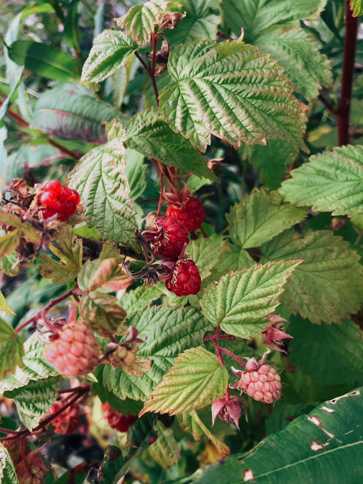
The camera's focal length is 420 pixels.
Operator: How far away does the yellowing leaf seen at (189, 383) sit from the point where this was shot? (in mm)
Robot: approx. 149 millimetres
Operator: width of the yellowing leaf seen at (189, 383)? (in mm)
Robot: approx. 19 millimetres
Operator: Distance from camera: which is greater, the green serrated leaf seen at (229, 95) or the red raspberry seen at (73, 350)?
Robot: the green serrated leaf
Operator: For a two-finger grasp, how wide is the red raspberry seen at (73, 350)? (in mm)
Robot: approx. 15 millimetres
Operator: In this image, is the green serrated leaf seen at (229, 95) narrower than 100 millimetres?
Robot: yes
